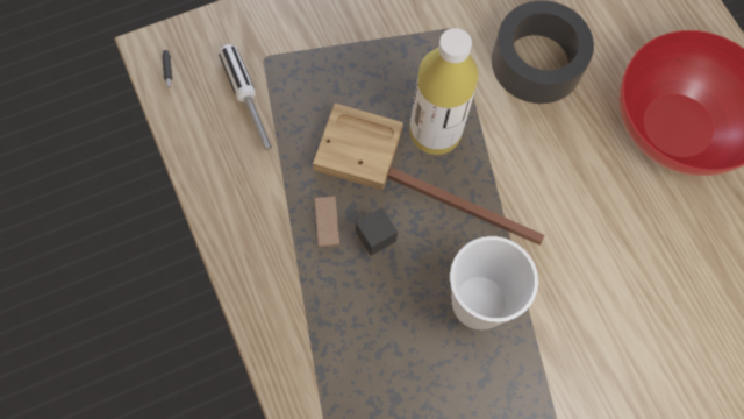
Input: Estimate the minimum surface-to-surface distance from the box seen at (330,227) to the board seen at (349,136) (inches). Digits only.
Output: 1.0
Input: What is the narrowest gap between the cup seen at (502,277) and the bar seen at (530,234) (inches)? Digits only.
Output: 2.2
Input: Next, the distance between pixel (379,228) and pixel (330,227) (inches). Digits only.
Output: 2.4
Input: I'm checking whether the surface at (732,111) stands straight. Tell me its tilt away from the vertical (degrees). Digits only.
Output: 48
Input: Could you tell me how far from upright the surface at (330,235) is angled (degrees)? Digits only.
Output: 90
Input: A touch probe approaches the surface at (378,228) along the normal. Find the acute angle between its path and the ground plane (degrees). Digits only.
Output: 90
